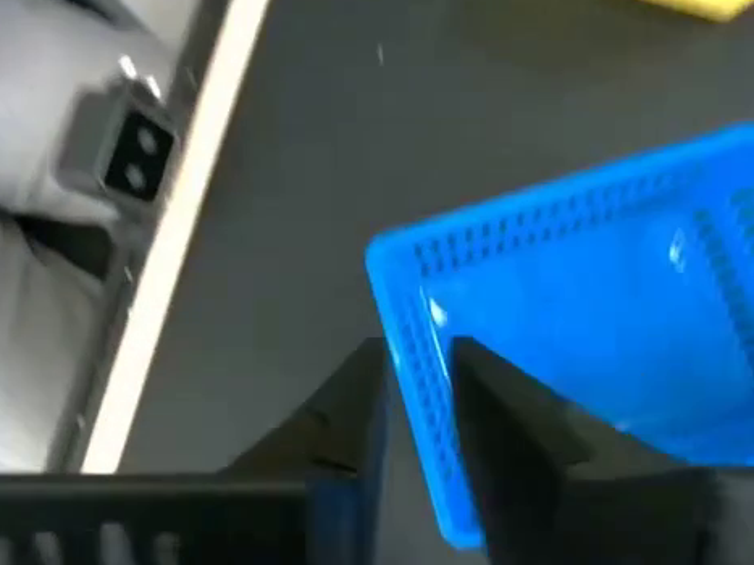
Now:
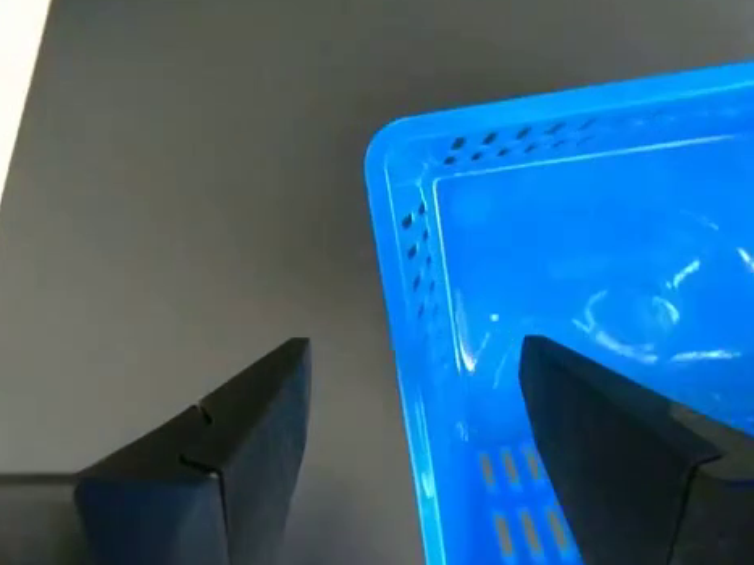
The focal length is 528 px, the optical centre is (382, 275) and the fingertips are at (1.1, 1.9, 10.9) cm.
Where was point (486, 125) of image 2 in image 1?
[441, 230]
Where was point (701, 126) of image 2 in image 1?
[584, 221]
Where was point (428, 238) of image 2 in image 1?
[422, 326]
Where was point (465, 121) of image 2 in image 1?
[430, 231]
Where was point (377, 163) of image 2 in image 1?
[374, 264]
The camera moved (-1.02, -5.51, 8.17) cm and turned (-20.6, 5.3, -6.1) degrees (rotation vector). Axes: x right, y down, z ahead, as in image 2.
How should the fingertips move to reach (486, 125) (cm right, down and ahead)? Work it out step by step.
Same point in image 1: (441, 230)
Lens distortion: small
Corrected for the turn = (441, 230) rotated by (20.6, -5.3, 6.1) degrees = (411, 30)
Parallax in y = 30 − 125 = -95 px
Pixels from centre = 30 − 275 = -245 px
Depth = (focal length × move down − pixels from centre × move ahead) / parallax = (528 × (-5.51) − (-245) × 8.17) / (-95) = (-2909.28 − (-2001.65)) / (-95) = -907.63 / (-95) = 9.6 cm
Right of the camera = (x − centre x) × depth / focal length = (486 − 382) × 9.6 / 528 = 1.9 cm
Down from the camera = (y − centre y) × depth / focal length = (125 − 275) × 9.6 / 528 = -2.7 cm
From the fingertips = (right, down, depth) − fingertips = (1.9, -2.7, 9.6) − (1.1, 1.9, 10.9) = (0.8, -4.6, -1.3) cm
Would closing now pinch that exact spot? no
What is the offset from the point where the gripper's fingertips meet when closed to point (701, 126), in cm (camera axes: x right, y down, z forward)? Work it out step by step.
Same point in image 1: (584, 221)
Lens distortion: small
Corrected for the turn = (584, 221) rotated by (20.6, -5.3, 6.1) degrees = (562, 40)
Parallax in x = 562 − 701 = -139 px
Pixels from centre = 562 − 382 = 180 px
Depth = (focal length × move right − pixels from centre × move ahead) / parallax = (528 × (-1.02) − 180 × 8.17) / (-139) = (-538.56 − 1470.6) / (-139) = -2009.16 / (-139) = 14.5 cm
Right of the camera ≈ 8.9 cm
Down from the camera ≈ -4.2 cm
From the fingertips = (right, down, depth) − fingertips = (8.9, -4.2, 14.5) − (1.1, 1.9, 10.9) = (7.8, -6.1, 3.6) cm
Would closing now pinch that exact spot? no
